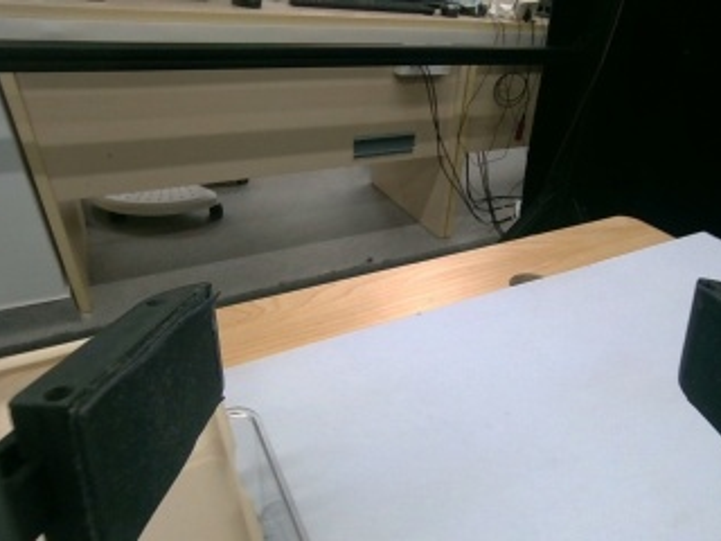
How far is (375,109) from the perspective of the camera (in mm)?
1467

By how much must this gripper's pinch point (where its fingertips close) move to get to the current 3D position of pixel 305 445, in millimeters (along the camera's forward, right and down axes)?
(177, -51, 95)

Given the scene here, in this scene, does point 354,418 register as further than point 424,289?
No

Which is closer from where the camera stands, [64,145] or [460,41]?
[64,145]

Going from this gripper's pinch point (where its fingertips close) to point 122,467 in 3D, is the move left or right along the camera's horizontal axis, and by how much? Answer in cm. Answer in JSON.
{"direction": "left", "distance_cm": 4.9}

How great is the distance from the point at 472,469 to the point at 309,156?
4.268 ft

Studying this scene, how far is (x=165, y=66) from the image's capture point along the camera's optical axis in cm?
89.3

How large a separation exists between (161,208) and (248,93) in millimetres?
659

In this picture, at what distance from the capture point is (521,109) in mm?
1704

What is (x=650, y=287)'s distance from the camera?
0.445 meters

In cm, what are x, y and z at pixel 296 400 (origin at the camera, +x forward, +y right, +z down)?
(32.0, -4.1, 8.4)

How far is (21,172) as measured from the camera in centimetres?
115.2

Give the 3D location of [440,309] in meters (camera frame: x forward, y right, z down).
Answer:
(0.404, 0.067, 0.033)

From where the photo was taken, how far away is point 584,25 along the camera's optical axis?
124.1 cm

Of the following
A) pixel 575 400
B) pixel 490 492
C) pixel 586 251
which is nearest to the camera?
pixel 490 492

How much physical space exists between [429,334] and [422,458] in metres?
0.114

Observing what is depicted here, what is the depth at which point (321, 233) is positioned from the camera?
6.004 feet

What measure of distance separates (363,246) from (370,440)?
4.837 ft

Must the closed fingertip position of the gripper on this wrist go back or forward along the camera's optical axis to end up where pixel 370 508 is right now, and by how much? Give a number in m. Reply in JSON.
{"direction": "forward", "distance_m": 0.144}

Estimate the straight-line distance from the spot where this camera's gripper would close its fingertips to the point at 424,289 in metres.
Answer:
0.355

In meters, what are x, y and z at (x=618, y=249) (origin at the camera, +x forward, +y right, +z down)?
(0.542, 0.299, -0.025)

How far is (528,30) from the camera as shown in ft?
5.027

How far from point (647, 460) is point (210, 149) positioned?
4.221 feet

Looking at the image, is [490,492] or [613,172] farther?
[613,172]

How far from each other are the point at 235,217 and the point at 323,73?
76.0cm

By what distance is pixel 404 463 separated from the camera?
0.919 feet

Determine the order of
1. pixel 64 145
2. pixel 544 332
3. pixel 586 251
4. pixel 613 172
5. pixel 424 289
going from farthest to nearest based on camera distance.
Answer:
1. pixel 613 172
2. pixel 64 145
3. pixel 586 251
4. pixel 424 289
5. pixel 544 332
